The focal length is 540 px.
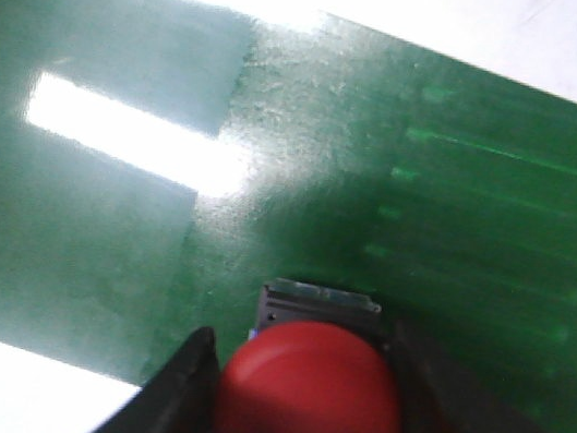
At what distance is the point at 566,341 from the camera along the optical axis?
7.69 inches

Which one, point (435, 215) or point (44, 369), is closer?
point (435, 215)

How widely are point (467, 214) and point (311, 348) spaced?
0.117 meters

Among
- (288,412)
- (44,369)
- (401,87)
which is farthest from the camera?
(44,369)

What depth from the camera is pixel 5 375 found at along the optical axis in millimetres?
270

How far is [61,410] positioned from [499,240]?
222 mm

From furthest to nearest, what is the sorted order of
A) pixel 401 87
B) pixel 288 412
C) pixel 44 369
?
pixel 44 369, pixel 401 87, pixel 288 412

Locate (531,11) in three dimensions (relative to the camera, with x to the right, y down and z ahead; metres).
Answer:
(0.117, -0.098, 0.259)

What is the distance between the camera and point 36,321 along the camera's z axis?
197 millimetres

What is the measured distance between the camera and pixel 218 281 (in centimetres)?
19.6

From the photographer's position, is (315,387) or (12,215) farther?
(12,215)

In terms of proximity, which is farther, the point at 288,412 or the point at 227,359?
the point at 227,359

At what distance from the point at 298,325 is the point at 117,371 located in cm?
12.1

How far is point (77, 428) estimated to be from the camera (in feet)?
0.888

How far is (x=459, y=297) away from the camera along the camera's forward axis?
195 millimetres

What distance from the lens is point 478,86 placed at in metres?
0.191

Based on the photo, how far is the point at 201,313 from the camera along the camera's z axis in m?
0.197

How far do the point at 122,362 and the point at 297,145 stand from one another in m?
0.101

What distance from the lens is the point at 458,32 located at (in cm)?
25.9

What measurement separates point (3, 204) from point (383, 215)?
0.448 feet

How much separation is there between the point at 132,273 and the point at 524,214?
0.470 ft

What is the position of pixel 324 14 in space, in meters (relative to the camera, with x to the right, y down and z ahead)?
(0.013, -0.071, 0.191)

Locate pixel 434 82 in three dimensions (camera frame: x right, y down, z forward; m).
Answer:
(0.052, -0.048, 0.191)
